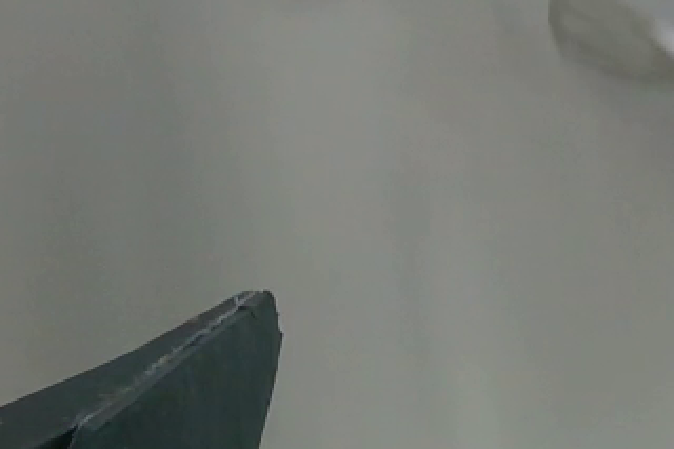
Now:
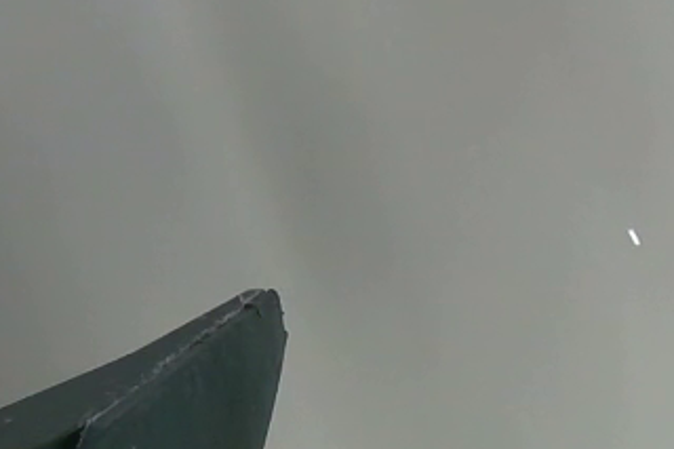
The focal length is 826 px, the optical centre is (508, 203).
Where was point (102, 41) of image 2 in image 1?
[389, 98]
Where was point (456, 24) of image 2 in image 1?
[627, 149]
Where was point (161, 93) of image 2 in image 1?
[416, 142]
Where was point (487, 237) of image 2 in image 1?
[619, 311]
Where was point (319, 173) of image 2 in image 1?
[507, 226]
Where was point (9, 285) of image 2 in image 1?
[284, 239]
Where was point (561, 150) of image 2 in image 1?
out of view
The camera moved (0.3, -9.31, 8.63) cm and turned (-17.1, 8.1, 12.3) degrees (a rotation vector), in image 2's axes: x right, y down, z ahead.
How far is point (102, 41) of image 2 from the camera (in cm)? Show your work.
In image 1: (389, 98)
Lens distortion: small
Corrected for the turn = (389, 98) rotated by (17.1, -8.1, -12.3) degrees = (200, -132)
Disparity in y = -132 - 41 = -173 px
Pixels from centre = -132 - 203 = -335 px
Depth = (focal length * move down - pixels from centre * move ahead) / disparity = (826 * (-9.31) - (-335) * 8.63) / (-173) = (-7690.06 - (-2891.05)) / (-173) = -4799.01 / (-173) = 27.7 cm
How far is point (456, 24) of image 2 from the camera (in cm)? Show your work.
In image 1: (627, 149)
Lens distortion: small
Corrected for the turn = (627, 149) rotated by (17.1, -8.1, -12.3) degrees = (471, -122)
Disparity in y = -122 - 24 = -146 px
Pixels from centre = -122 - 203 = -325 px
Depth = (focal length * move down - pixels from centre * move ahead) / disparity = (826 * (-9.31) - (-325) * 8.63) / (-146) = (-7690.06 - (-2804.75)) / (-146) = -4885.31 / (-146) = 33.5 cm
